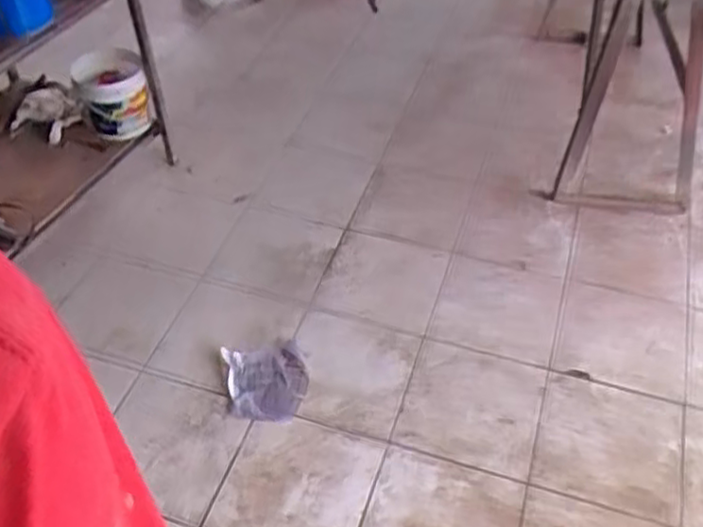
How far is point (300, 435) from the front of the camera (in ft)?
5.132

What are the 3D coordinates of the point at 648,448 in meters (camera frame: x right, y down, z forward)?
(0.624, 0.388, 1.530)

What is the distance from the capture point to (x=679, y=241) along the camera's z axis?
79.28 inches

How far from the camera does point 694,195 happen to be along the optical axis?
82.68 inches

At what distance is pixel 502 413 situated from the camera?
160.4 centimetres

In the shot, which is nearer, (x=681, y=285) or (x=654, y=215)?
(x=681, y=285)

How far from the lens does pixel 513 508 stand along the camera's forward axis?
1441 mm

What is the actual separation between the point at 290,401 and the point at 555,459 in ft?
1.898

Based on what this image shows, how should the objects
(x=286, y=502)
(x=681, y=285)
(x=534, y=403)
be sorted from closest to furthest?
(x=286, y=502) < (x=534, y=403) < (x=681, y=285)

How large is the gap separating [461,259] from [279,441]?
702mm

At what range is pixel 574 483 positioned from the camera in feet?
4.845

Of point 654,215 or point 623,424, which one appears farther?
point 654,215

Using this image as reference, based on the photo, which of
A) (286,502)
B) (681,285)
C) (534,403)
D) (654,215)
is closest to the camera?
(286,502)

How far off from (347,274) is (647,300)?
2.473 feet

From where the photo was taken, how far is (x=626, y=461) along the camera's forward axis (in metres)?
1.514

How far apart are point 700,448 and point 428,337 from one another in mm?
621

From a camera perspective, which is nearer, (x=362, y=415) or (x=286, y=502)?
(x=286, y=502)

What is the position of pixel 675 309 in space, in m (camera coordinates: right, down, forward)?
(0.808, 0.114, 1.818)

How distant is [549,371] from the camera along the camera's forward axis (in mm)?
1664

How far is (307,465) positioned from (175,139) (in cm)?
105.8

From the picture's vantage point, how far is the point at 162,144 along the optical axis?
2.078m

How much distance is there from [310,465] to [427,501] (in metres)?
0.251

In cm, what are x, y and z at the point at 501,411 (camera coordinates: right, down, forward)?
(33.0, 32.6, 160.7)
